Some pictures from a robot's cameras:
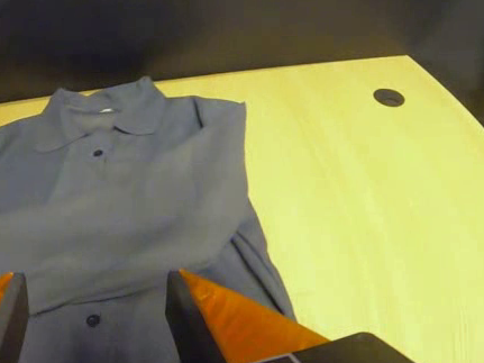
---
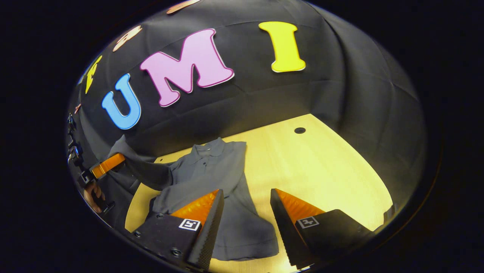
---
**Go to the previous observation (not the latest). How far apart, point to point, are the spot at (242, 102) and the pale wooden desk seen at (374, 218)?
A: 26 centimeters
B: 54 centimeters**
A: 26 centimeters

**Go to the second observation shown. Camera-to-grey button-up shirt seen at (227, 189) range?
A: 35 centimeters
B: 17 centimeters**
A: 35 centimeters

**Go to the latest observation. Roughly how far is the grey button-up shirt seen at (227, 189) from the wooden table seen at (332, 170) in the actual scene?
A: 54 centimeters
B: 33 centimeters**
B: 33 centimeters

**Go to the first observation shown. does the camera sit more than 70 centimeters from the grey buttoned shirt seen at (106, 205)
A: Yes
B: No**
B: No

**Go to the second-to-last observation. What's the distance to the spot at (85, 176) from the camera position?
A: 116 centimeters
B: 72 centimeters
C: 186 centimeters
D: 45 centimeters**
D: 45 centimeters

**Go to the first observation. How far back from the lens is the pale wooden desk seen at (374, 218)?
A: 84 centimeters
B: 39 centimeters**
B: 39 centimeters

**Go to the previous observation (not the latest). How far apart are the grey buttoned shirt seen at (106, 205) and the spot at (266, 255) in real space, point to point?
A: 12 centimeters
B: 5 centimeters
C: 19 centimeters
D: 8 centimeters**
C: 19 centimeters

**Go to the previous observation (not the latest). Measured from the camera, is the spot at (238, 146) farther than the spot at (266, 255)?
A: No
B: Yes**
B: Yes

